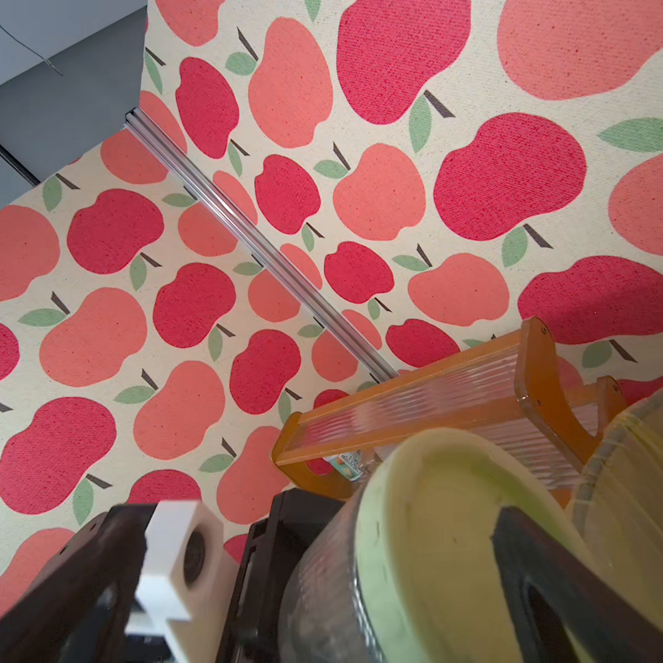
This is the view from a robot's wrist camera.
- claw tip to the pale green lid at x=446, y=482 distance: 2 inches
